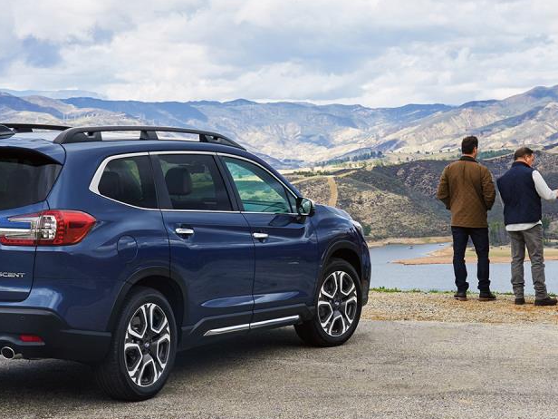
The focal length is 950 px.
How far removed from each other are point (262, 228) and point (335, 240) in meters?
1.18

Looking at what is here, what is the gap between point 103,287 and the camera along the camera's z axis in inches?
238

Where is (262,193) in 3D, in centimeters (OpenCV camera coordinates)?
(-14, -13, 789)

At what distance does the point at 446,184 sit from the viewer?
45.0ft

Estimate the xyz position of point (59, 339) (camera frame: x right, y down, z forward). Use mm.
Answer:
(-1360, 806, 5863)

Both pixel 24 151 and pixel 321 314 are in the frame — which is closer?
pixel 24 151

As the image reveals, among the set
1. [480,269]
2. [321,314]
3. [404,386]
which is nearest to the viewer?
[404,386]

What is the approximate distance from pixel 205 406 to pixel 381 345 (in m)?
3.05

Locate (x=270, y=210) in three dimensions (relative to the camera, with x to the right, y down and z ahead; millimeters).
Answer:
(-71, 13, 7908)

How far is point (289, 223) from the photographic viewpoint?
8.08 metres

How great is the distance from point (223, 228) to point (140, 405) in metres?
1.53

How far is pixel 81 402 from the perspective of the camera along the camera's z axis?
6493 mm

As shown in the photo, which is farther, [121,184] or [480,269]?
[480,269]

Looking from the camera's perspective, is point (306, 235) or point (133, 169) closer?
point (133, 169)

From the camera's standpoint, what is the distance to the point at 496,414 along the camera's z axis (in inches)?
244

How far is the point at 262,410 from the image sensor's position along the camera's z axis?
6.26m

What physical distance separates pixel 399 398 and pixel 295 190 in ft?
8.34

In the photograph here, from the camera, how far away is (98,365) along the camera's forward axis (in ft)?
20.5

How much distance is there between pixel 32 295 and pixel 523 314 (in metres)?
8.03

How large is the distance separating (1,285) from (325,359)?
10.8 ft

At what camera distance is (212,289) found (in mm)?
7053

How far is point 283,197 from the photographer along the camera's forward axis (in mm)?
8127

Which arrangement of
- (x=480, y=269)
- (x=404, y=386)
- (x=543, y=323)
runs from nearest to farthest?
(x=404, y=386) < (x=543, y=323) < (x=480, y=269)
